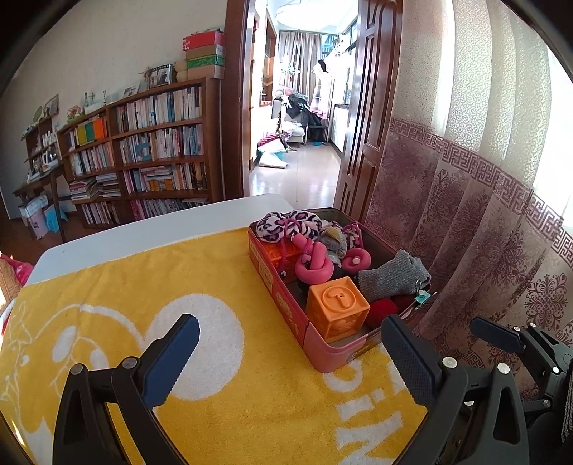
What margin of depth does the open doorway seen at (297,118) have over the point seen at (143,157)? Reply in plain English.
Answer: Around 252.4 cm, I think.
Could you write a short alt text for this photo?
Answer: Robot grippers reach over a yellow and white table where a red bin of mixed items sits, with bookshelves and an open door behind.
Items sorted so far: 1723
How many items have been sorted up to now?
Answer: 1723 items
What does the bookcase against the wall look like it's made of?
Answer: It looks like it's made of brown wood.
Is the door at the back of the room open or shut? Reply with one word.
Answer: Open
